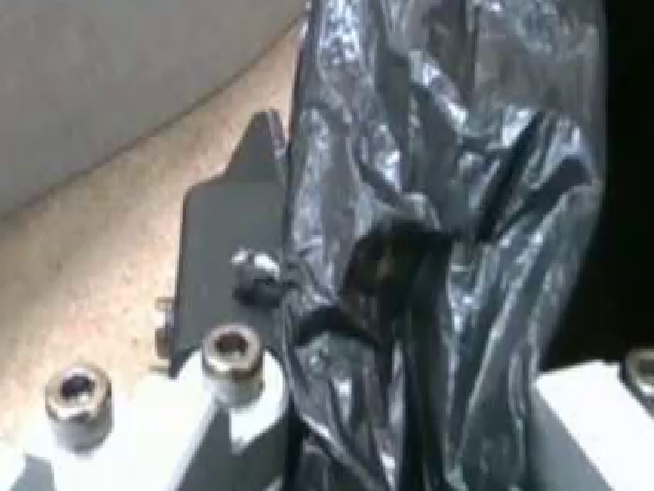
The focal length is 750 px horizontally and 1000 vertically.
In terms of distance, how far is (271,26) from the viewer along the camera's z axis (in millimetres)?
580

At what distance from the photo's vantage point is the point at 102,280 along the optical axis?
478 mm

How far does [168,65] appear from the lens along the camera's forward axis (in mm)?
532

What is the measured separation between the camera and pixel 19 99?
1.554 ft

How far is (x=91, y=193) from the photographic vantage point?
523mm

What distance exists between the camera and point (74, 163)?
0.525 meters

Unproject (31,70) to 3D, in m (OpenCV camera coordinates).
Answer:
(-0.196, -0.087, 0.469)

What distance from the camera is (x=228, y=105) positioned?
1.854 feet

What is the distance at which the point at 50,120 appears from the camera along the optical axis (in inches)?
19.47

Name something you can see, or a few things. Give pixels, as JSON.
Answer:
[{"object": "black liner", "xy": [443, 207]}]

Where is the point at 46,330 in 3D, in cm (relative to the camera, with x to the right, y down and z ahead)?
(-17.8, 4.1, 45.7)
